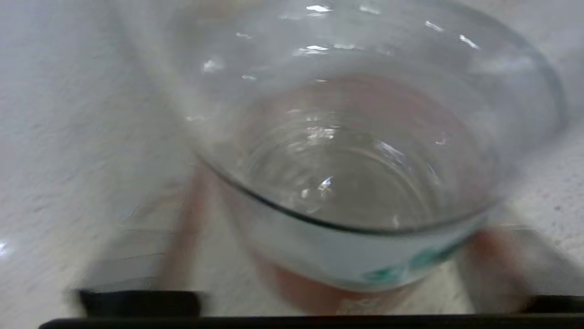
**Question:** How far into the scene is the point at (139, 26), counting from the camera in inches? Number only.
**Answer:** 8.5

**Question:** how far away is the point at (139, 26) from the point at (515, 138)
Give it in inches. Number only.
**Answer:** 10.2

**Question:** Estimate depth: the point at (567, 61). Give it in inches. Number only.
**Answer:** 7.8

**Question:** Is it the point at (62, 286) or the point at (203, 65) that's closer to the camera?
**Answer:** point at (62, 286)

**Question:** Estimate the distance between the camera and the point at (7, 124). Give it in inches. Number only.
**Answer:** 6.8

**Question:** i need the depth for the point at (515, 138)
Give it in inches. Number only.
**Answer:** 6.2

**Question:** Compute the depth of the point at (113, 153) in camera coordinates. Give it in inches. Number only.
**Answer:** 6.5

